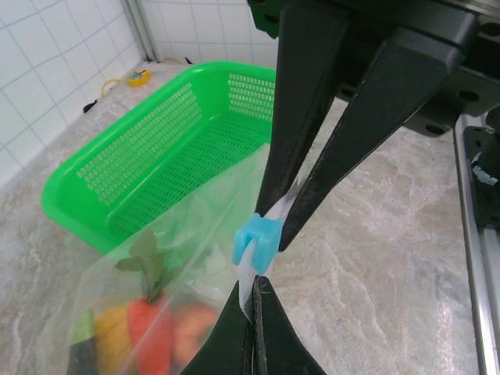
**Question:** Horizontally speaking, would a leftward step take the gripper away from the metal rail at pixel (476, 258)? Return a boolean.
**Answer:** true

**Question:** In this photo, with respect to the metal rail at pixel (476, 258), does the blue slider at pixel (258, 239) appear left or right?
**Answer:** left

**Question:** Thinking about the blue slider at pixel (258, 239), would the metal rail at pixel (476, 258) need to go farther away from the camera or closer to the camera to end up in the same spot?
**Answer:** closer

